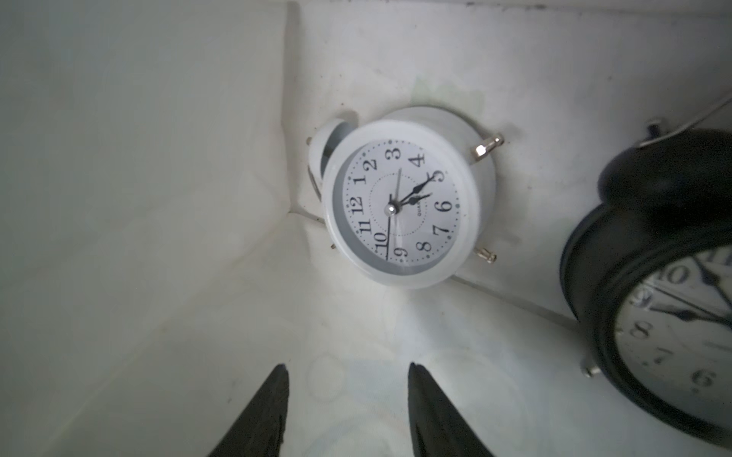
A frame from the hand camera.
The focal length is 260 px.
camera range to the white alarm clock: 12.9 centimetres.
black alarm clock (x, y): [653, 309]
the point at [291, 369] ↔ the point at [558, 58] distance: 18.2 centimetres.
